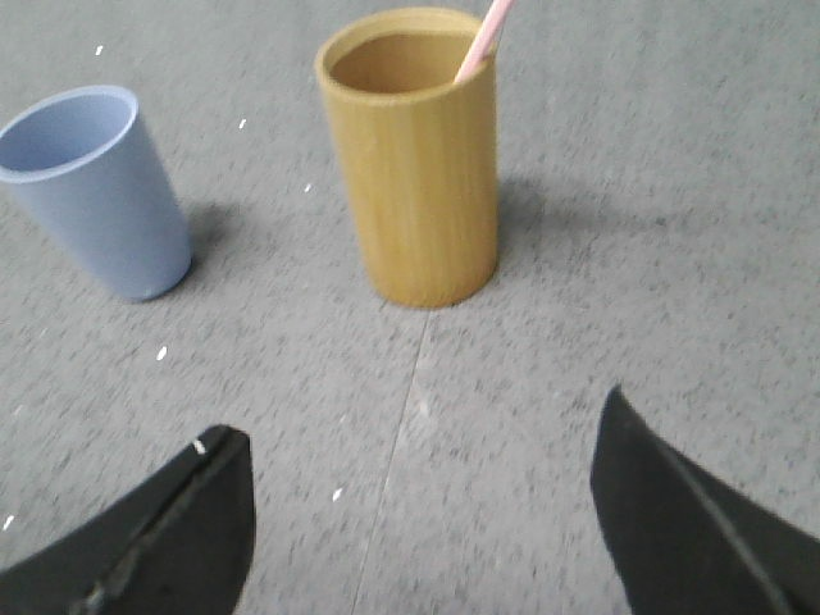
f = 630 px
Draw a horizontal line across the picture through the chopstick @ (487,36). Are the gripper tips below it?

yes

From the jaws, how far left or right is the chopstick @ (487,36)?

right by 2.9 centimeters

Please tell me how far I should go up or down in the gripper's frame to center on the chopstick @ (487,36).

up by 7.8 centimeters

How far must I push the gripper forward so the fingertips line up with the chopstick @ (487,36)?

18.0 centimeters

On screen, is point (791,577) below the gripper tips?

yes

